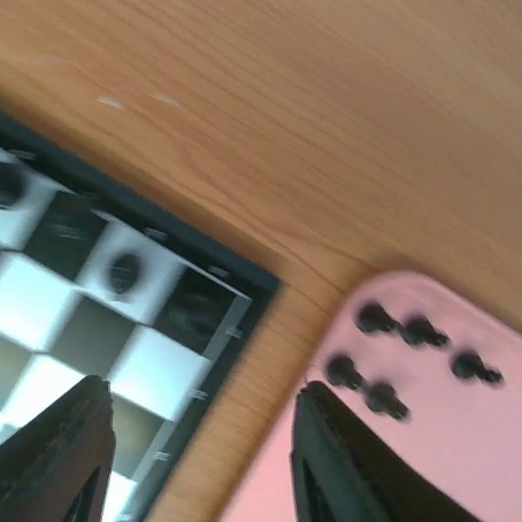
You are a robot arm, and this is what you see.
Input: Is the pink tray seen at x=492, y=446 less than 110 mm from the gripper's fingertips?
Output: No.
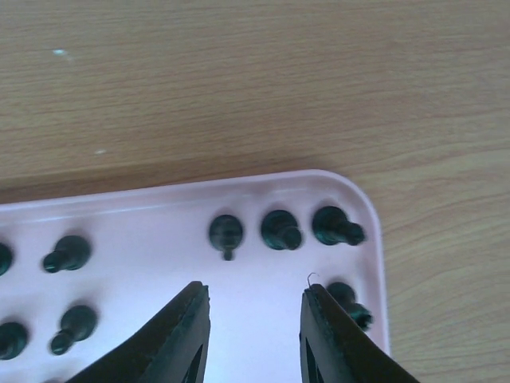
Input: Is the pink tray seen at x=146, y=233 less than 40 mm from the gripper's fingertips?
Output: No.
